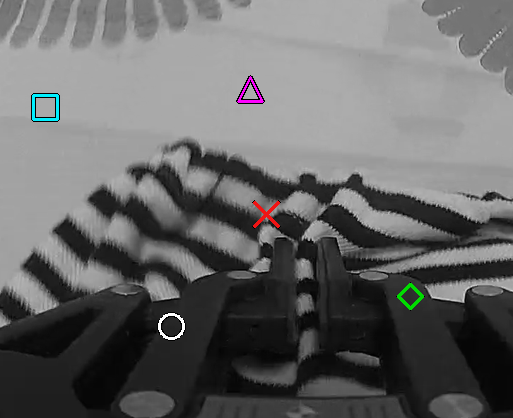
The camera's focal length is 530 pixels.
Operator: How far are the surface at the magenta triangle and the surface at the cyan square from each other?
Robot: roughly 73 mm
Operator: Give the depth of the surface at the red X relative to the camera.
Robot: roughly 152 mm
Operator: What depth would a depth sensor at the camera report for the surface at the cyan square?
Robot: roughly 169 mm
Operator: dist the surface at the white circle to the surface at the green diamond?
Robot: roughly 45 mm
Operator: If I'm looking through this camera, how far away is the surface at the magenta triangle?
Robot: roughly 180 mm
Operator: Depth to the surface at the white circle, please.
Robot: roughly 87 mm
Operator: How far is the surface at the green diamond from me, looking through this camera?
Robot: roughly 98 mm
